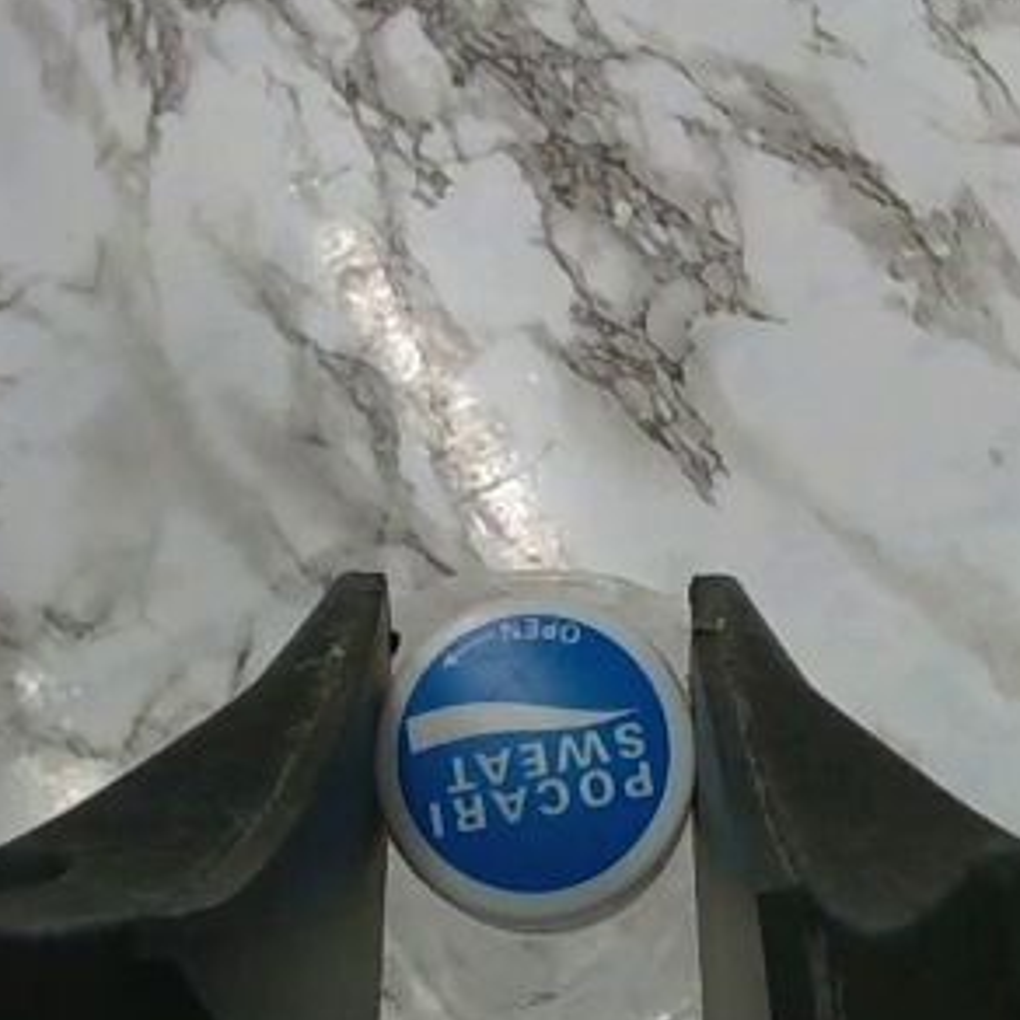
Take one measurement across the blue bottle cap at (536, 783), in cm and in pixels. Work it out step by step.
True size ≈ 2.9 cm
Endpoints: (536, 599), (536, 930)
Size in pixels = 930 - 599 = 331 px
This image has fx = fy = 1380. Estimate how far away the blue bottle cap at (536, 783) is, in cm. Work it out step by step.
Distance from the camera = focal length · true size / size in pixels = 1380 · 2.9 / 331 = 12.1 cm
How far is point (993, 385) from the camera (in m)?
0.393
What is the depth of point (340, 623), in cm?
12.8
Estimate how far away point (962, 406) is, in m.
0.391
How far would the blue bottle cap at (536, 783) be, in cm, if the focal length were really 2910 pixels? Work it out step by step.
Distance from the camera = focal length · true size / size in pixels = 2910 · 2.9 / 331 = 25.5 cm
